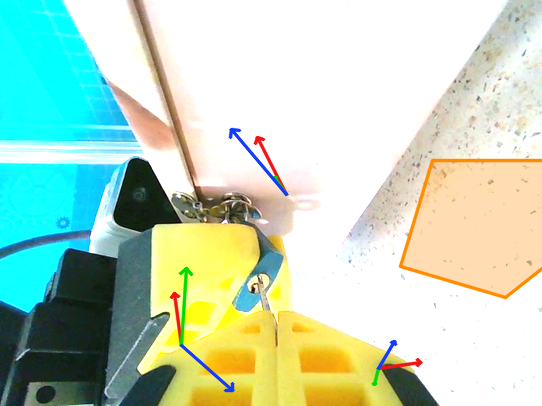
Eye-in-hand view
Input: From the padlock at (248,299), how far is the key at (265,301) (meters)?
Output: 0.007 m
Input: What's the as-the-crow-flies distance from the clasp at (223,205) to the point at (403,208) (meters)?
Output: 0.120 m
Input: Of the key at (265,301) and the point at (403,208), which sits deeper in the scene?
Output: the point at (403,208)
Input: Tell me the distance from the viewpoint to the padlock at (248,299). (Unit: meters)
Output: 0.113 m
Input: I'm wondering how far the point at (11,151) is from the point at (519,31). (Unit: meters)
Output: 0.947 m
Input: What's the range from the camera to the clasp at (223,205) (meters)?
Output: 0.126 m
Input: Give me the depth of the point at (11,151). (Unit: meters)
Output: 0.761 m
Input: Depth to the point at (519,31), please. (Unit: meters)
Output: 0.123 m
